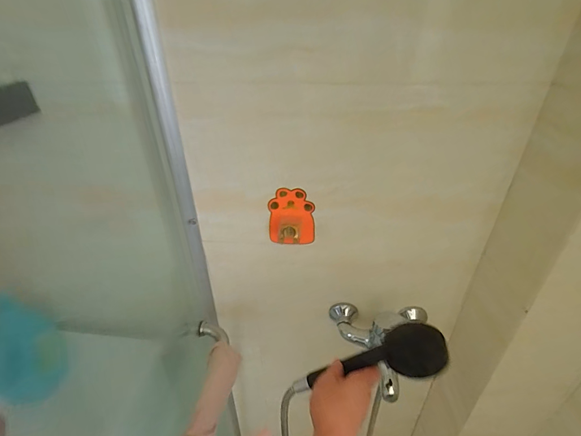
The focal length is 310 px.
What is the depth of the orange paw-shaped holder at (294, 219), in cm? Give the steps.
Edge pixels: (291, 189), (291, 244)
Actual size ~ 10.2 cm
Size in pixels = 244 - 189 = 55 px
Distance = focal length * actual size / size in pixels = 310 * 10.2 / 55 = 57.5 cm
